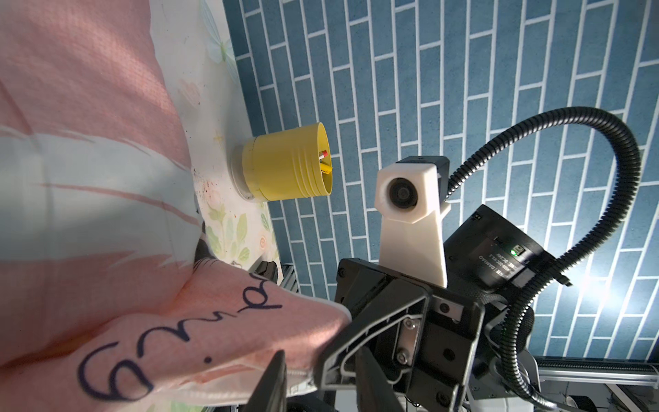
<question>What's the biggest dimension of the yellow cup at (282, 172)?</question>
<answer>~0.160 m</answer>
